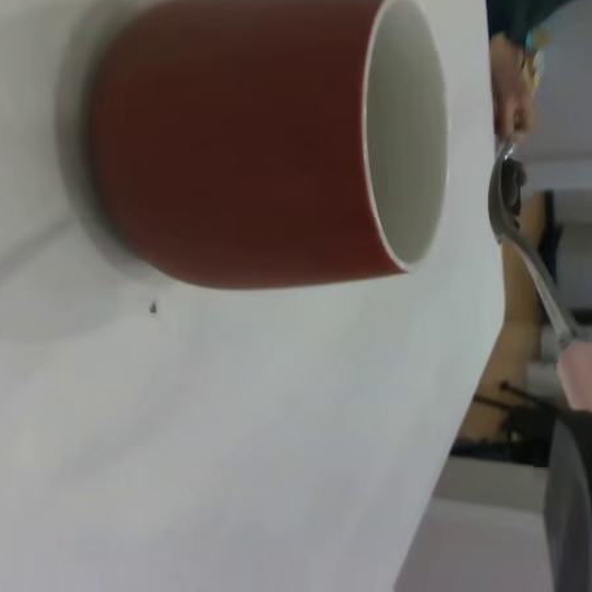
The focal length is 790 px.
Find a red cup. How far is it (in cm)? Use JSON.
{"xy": [268, 122], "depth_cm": 20.4}
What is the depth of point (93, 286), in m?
0.242
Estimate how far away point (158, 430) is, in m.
0.274
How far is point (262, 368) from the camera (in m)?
0.339
